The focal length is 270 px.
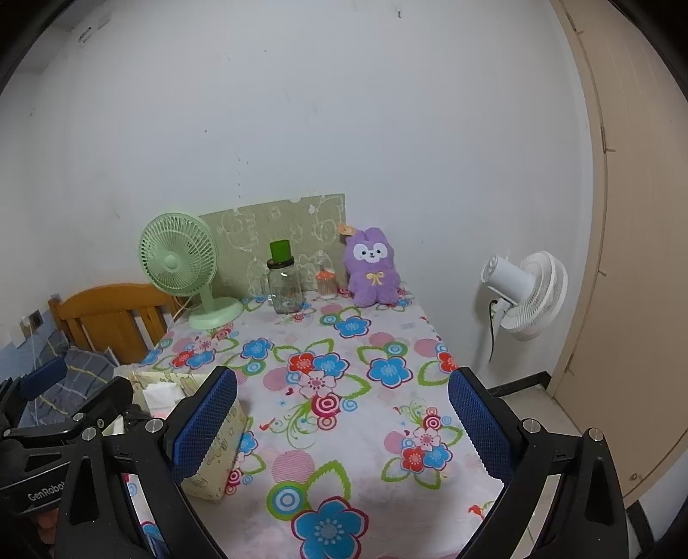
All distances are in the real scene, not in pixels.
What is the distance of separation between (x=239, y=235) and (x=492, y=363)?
3.709 ft

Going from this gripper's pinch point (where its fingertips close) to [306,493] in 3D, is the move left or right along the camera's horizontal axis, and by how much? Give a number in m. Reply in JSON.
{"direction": "left", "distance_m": 0.044}

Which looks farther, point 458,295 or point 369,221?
point 458,295

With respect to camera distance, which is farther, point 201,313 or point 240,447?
point 201,313

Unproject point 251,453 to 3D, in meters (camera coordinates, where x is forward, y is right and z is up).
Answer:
(0.311, -0.127, -0.225)

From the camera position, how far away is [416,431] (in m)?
0.327

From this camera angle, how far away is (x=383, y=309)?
662 millimetres

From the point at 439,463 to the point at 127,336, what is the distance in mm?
1149

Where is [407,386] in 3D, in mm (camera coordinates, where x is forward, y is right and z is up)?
(413, 109, -153)

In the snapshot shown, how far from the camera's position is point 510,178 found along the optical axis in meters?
0.694

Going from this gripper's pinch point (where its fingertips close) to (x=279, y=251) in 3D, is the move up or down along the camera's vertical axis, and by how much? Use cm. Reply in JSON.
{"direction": "up", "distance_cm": 14.2}

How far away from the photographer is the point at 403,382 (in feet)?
1.386

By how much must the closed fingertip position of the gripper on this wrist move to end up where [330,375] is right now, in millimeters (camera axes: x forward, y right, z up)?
(331, -21, -108)

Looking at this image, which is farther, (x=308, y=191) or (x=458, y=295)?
(x=458, y=295)

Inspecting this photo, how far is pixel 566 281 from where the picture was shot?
1.788 ft

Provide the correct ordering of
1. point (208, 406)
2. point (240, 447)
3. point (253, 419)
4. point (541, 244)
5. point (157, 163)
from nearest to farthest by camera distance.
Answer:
1. point (208, 406)
2. point (240, 447)
3. point (253, 419)
4. point (157, 163)
5. point (541, 244)

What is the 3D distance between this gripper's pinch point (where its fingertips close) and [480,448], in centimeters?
7.6

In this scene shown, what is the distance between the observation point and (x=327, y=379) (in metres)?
0.451

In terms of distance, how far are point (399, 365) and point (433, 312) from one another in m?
0.474

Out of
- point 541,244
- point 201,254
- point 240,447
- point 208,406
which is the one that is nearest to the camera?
point 208,406

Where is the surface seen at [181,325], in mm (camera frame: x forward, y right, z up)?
(678, -475, -91)

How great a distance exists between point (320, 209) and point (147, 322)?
762 millimetres

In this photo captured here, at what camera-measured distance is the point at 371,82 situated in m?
0.571

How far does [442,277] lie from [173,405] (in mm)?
809

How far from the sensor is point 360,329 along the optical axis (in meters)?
0.588

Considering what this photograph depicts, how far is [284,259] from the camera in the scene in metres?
0.643

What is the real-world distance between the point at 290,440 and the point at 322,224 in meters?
0.582
